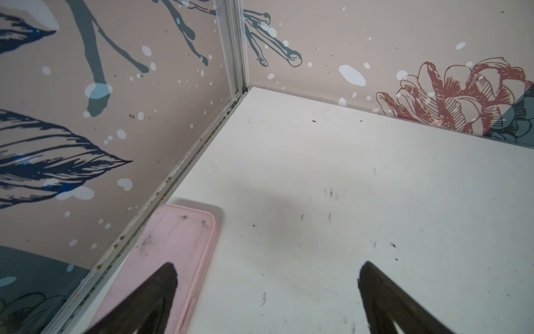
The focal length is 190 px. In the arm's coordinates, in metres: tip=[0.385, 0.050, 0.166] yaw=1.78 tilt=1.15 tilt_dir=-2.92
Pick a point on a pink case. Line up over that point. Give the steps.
Pink case: at (177, 239)
Where the gripper would land: (265, 303)
Gap right in the picture ~ -0.108 m
Gap up in the picture ~ 0.059 m
Picture right, in the arm's axes = (cos(yaw), sin(yaw)) = (cos(1.78), sin(1.78)) = (-0.208, 0.978)
Picture up, in the arm's axes = (-sin(yaw), cos(yaw)) = (-0.978, -0.208)
Move = gap right * picture right + gap up * picture up = -0.108 * (-0.208, 0.978) + 0.059 * (-0.978, -0.208) = (-0.035, -0.118) m
Target = tip + move = (0.385, 0.050) + (-0.035, -0.118) = (0.350, -0.068) m
Length of the move = sqrt((-0.035)**2 + (-0.118)**2) = 0.123 m
Lined up before moving (within 0.02 m)? 0.123 >= 0.02, so no
